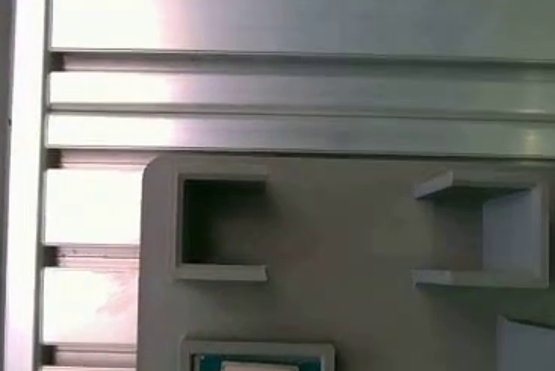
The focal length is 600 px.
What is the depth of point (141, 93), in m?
0.25
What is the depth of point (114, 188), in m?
0.24
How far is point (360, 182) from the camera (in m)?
0.24
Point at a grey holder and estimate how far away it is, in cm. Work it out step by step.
Pixel: (508, 205)
Opposite edges: (480, 171), (480, 286)
Span in pixels = 286 - 171 = 115 px
True span ≈ 3.8 cm
Depth = focal length × true span / span in pixels = 600 × 3.8 / 115 = 19.8 cm
